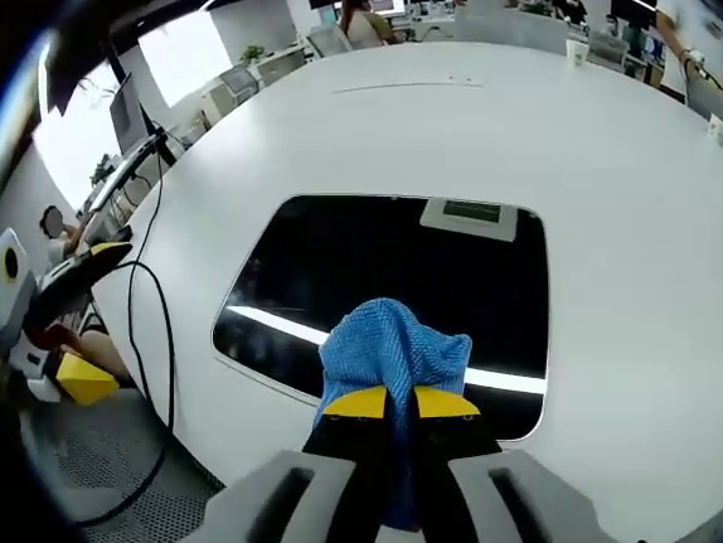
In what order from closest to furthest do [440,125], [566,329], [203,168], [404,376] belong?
[404,376] → [566,329] → [440,125] → [203,168]

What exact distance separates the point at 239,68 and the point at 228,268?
3.428m

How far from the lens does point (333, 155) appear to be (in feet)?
0.969

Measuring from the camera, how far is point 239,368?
0.546ft

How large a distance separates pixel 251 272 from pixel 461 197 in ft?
0.612

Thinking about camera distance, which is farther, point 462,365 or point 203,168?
point 203,168

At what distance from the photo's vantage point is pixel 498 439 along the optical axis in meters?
0.100

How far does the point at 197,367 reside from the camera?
0.591 ft

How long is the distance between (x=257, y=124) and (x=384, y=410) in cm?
59.5

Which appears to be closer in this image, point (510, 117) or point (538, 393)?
point (538, 393)

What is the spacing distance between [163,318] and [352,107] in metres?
0.413

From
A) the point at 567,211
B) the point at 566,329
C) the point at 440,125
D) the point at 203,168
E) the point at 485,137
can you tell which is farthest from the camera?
the point at 203,168

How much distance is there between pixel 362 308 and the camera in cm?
12.5

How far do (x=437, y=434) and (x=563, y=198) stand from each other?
8.53 inches

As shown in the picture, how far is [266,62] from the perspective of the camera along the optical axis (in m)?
2.635

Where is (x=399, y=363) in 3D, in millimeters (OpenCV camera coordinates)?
(15, 38, 104)

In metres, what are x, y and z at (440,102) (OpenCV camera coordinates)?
(0.114, -0.257, 0.330)

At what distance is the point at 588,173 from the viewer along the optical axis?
0.602 feet

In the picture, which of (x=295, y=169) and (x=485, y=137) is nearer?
(x=485, y=137)

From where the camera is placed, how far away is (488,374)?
0.120 metres

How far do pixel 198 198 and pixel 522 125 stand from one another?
47.6 cm

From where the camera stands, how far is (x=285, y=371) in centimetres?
15.4

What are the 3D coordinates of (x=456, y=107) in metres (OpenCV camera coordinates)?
(0.132, -0.236, 0.309)
